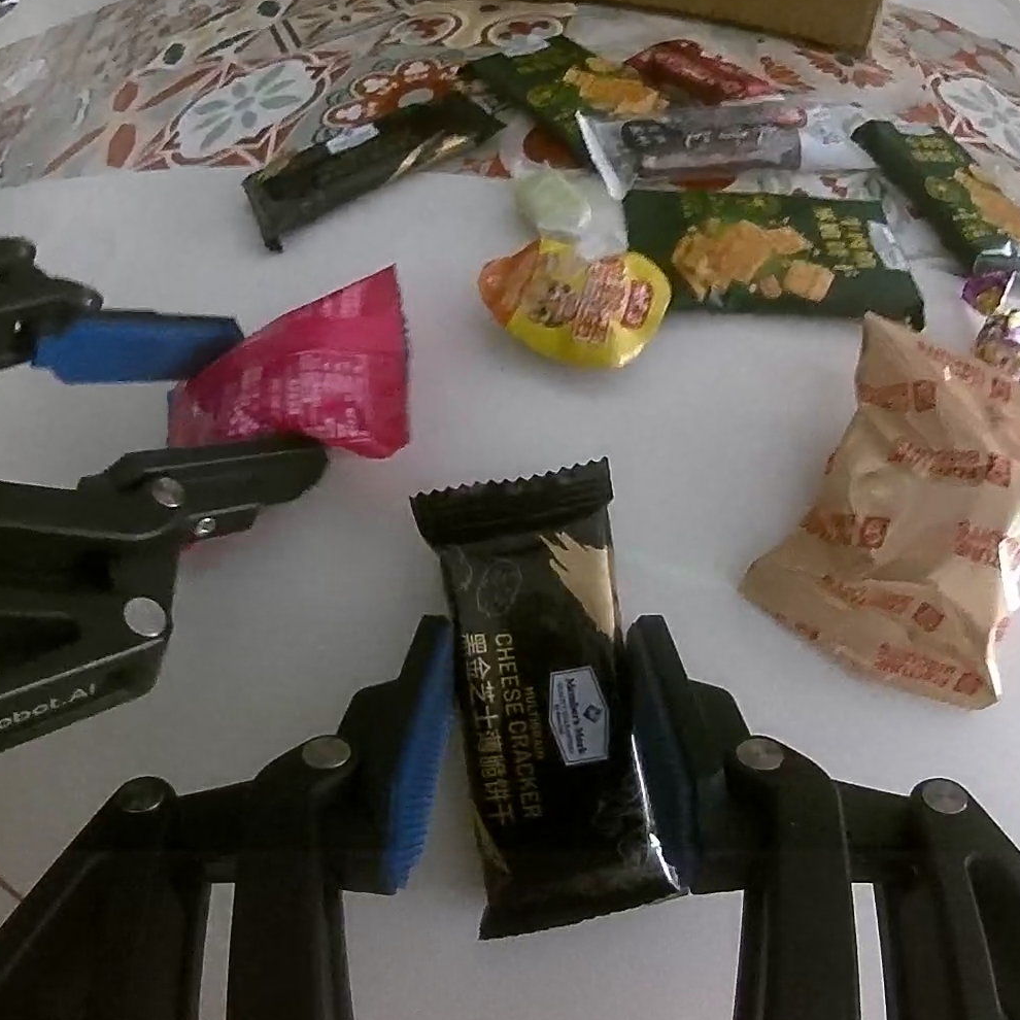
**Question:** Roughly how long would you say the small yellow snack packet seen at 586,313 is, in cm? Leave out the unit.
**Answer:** 4.6

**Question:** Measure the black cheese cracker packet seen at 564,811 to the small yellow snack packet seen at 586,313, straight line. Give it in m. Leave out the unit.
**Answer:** 0.109

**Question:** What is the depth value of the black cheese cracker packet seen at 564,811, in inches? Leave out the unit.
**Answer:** 3.8

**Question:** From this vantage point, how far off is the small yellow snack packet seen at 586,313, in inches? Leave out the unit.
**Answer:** 5.9

